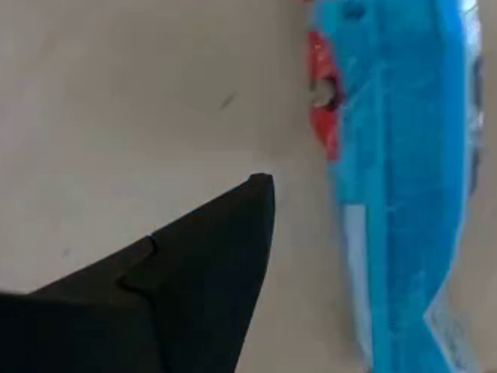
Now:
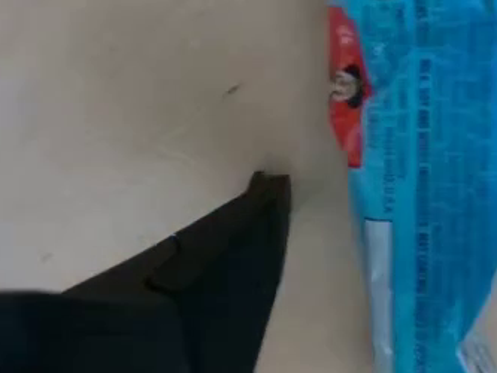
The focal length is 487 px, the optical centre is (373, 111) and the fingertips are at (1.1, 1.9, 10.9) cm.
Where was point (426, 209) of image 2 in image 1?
[393, 191]
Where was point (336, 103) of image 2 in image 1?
[315, 108]
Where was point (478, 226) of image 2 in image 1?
[437, 203]
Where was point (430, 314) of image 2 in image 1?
[399, 281]
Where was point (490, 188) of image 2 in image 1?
[444, 172]
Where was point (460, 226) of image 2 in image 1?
[422, 204]
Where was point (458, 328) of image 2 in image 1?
[425, 294]
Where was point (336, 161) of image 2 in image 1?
[317, 156]
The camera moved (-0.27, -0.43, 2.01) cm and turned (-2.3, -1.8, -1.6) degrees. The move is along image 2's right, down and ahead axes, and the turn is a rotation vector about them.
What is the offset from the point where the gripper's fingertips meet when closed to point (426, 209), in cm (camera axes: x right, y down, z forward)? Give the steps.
Same point in image 1: (393, 191)
Lens distortion: small
With the camera's turn undone = (393, 191) rotated by (2.3, 1.8, 1.6) degrees = (406, 172)
Disparity in y = 172 - 209 = -37 px
Pixels from centre = 172 - 111 = 61 px
Depth = (focal length * move down - pixels from centre * move ahead) / disparity = (487 * (-0.43) - 61 * 2.01) / (-37) = (-209.41 - 122.61) / (-37) = -332.02 / (-37) = 9.0 cm
Right of the camera = (x - centre x) * depth / focal length = (426 - 373) * 9.0 / 487 = 1.0 cm
Down from the camera = (y - centre y) * depth / focal length = (209 - 111) * 9.0 / 487 = 1.8 cm
Offset = (right, down, depth) - fingertips = (1.0, 1.8, 9.0) - (1.1, 1.9, 10.9) = (-0.1, -0.1, -1.9) cm
Would closing now pinch that exact spot? yes
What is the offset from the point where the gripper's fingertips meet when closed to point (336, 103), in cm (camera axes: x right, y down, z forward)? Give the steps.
Same point in image 1: (315, 108)
Lens distortion: small
With the camera's turn undone = (315, 108) rotated by (2.3, 1.8, 1.6) degrees = (331, 87)
Disparity in y = 87 - 103 = -16 px
Pixels from centre = 87 - 111 = -24 px
Depth = (focal length * move down - pixels from centre * move ahead) / disparity = (487 * (-0.43) - (-24) * 2.01) / (-16) = (-209.41 - (-48.24)) / (-16) = -161.17 / (-16) = 10.1 cm
Right of the camera = (x - centre x) * depth / focal length = (336 - 373) * 10.1 / 487 = -0.8 cm
Down from the camera = (y - centre y) * depth / focal length = (103 - 111) * 10.1 / 487 = -0.2 cm
Offset = (right, down, depth) - fingertips = (-0.8, -0.2, 10.1) - (1.1, 1.9, 10.9) = (-1.9, -2.1, -0.8) cm
Would closing now pinch that exact spot? no
